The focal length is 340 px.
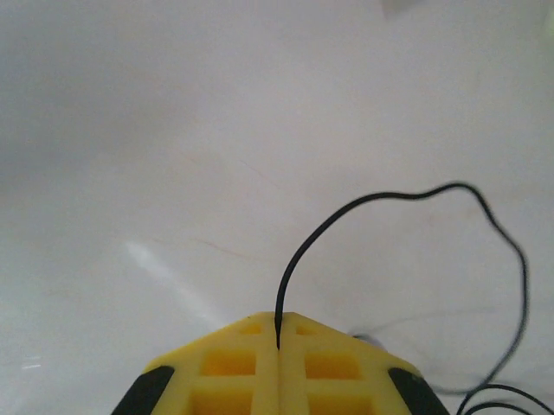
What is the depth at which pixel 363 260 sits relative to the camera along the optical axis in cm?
17.2

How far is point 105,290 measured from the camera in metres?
0.199

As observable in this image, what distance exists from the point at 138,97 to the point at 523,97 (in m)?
0.195

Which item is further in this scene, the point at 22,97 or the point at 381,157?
the point at 22,97

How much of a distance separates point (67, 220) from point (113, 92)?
3.18 inches

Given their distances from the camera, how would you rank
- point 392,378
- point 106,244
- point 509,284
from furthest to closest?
1. point 106,244
2. point 509,284
3. point 392,378

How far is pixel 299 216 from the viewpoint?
0.579 feet

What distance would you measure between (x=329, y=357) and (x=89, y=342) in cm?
18.6

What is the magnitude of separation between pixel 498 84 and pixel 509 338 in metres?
0.121

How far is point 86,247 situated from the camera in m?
0.200

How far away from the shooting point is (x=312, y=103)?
6.80 inches

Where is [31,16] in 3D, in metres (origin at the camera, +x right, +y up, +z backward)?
(-0.144, 0.113, -0.200)

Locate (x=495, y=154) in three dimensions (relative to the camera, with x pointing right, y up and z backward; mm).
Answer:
(104, 25, -158)

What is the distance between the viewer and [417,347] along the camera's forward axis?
169 millimetres

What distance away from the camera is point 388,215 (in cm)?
16.9

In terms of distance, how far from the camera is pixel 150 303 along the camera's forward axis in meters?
0.194

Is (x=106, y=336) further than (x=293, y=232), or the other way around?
(x=106, y=336)
